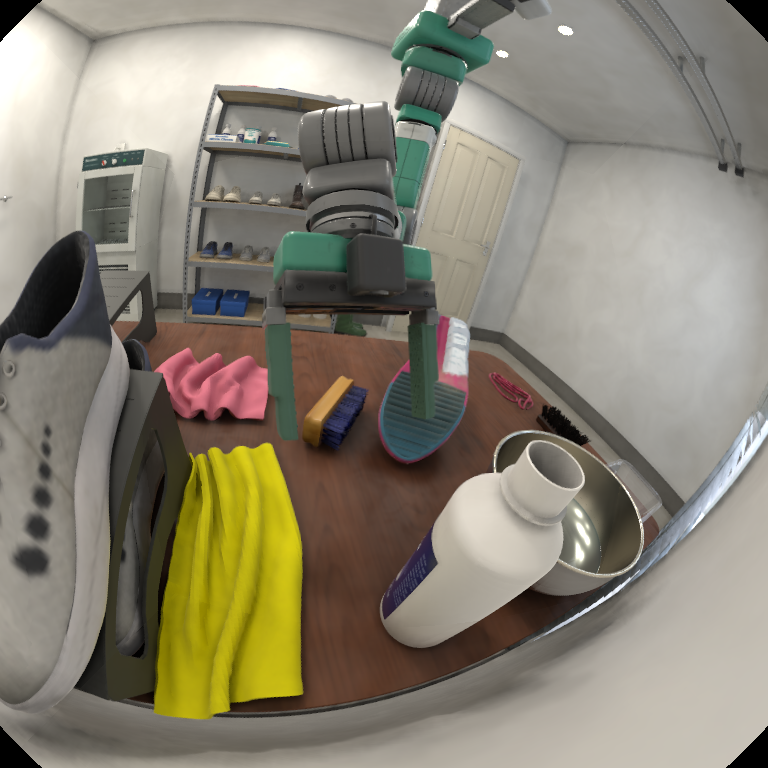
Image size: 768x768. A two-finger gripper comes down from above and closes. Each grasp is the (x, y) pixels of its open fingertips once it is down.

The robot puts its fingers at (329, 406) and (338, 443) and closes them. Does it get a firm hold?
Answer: No

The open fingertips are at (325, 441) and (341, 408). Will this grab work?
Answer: No

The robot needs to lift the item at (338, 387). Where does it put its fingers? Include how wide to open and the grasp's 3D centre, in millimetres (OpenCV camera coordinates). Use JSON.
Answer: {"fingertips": [[303, 408], [365, 438]], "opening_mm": 89, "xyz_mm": [-62, 48, 379]}

